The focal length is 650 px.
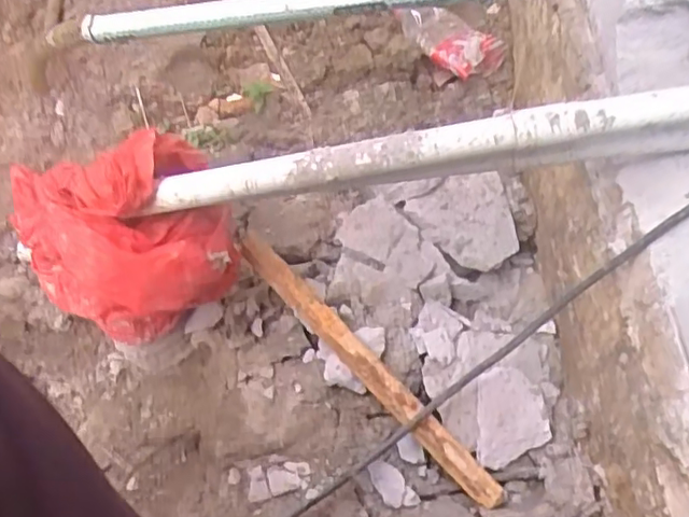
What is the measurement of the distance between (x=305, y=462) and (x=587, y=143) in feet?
1.481

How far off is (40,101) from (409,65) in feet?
1.998

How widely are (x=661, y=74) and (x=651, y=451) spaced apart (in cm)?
35.4

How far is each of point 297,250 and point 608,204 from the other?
1.218ft

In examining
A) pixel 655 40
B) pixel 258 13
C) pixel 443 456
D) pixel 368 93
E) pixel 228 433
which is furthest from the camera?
pixel 368 93

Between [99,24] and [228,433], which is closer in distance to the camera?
[99,24]

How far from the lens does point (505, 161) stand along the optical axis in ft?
1.978

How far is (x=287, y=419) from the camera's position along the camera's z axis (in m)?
0.741

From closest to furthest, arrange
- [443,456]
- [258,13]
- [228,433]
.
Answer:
[258,13] → [443,456] → [228,433]

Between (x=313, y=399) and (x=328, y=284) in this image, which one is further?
(x=328, y=284)

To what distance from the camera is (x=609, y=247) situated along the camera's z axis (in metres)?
0.643

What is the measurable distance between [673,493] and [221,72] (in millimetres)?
889

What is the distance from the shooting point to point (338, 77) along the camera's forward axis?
1.052 metres

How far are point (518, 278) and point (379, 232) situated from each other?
20.1cm

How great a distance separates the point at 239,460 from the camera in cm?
73.6

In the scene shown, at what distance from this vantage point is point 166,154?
639mm

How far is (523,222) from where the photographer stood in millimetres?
869

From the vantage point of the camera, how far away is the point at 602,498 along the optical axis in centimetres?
65.3

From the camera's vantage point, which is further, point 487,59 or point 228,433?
point 487,59

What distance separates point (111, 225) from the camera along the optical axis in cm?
57.9

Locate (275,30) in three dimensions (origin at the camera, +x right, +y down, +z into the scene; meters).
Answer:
(-0.119, -0.391, 1.107)

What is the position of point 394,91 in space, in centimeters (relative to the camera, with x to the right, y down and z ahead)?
(7.6, -25.6, 98.6)

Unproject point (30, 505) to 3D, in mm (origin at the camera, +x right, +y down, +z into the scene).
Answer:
(-87, 69, 179)
